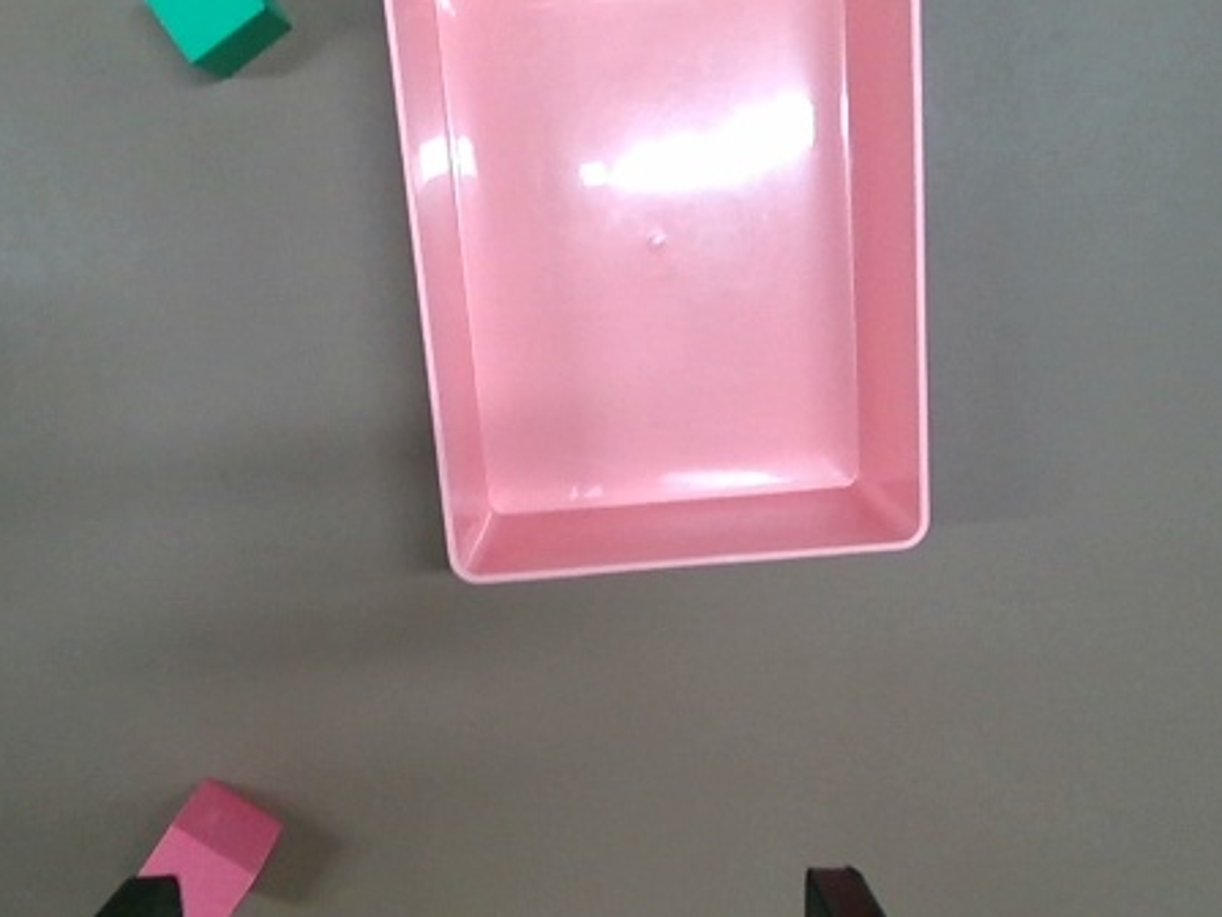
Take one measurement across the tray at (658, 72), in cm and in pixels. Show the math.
Actual size ≈ 24.3 cm
Edge pixels: (413, 240), (921, 194)
Size in pixels = sqrt((921 - 413)^2 + (240 - 194)^2) = 510 px
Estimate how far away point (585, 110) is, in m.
0.57
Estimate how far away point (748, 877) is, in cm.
68.7
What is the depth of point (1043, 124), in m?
0.57
